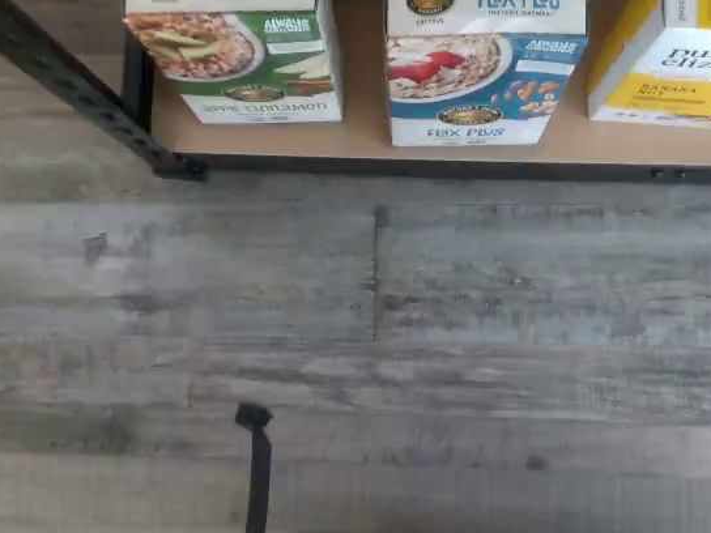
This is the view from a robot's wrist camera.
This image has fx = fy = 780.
Please compute the straight-line distance between the box @ [485, 54] and the point at [505, 148]. In centimetres, please. Leave out the unit.
Answer:
17.6
Tell me the distance from the viewpoint to the point at [471, 88]. In centimetres, please. Leave out the unit.
Answer:
56.9
I'm checking: the box @ [485, 54] further than 28 centimetres from the camera? (Y/N)
Answer:
Y
Depth estimate for the point at [505, 148], please. In centimetres, please. Leave out the unit.
Answer:
68.9
Give the 3D distance separating the point at [570, 302] and the point at [489, 174]. In centimetres, please. Leave out the unit.
Answer:
14.4
